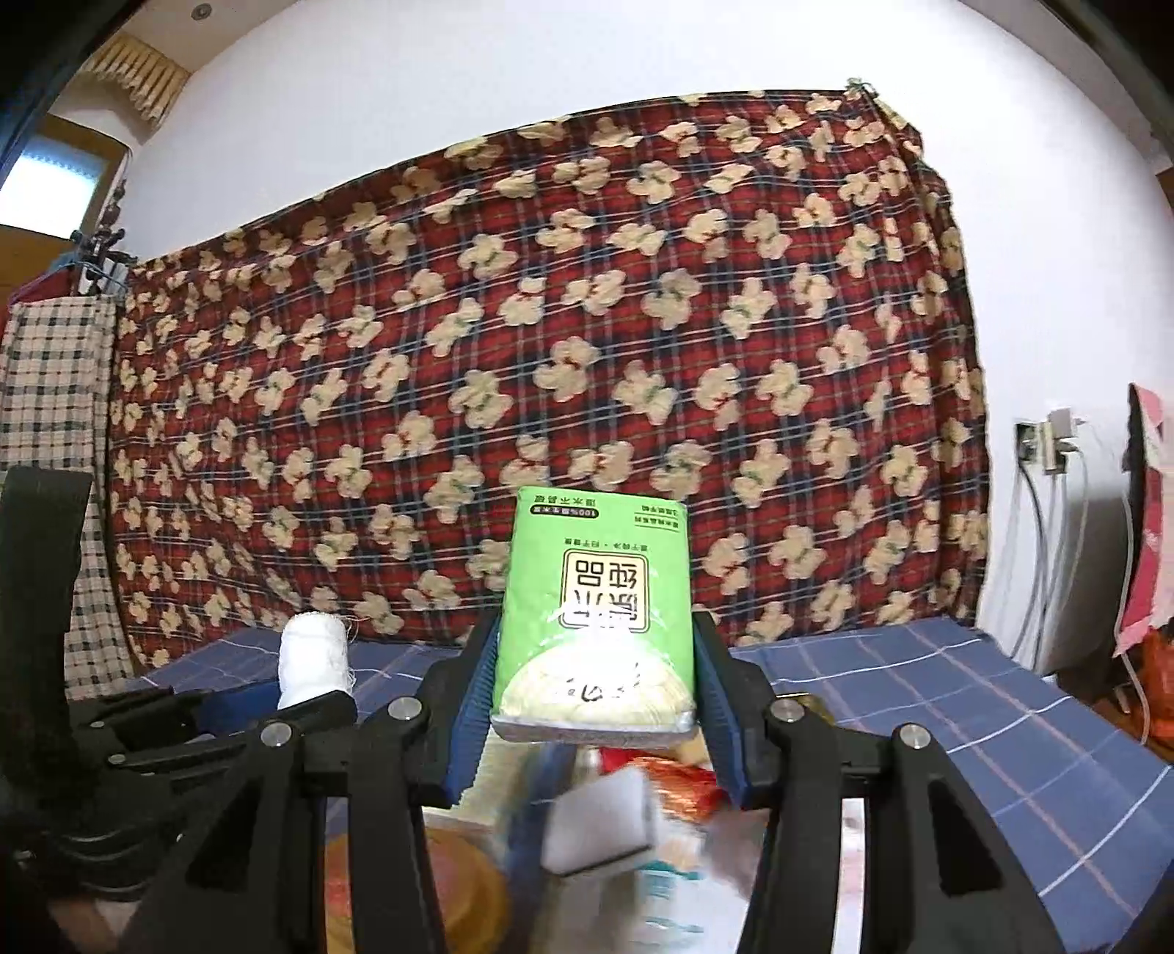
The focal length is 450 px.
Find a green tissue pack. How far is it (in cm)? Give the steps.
Position in the image: (596, 624)
Opposite edges: (502, 612), (690, 622)
Size in pixels = √((690 - 502)² + (622 - 612)²) = 188 px
Real size ≈ 4.6 cm
Distance from the camera = focal length × real size / size in pixels = 450 × 4.6 / 188 = 11.0 cm
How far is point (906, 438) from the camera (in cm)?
51.5
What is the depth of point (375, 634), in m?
0.587
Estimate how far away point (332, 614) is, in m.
0.588
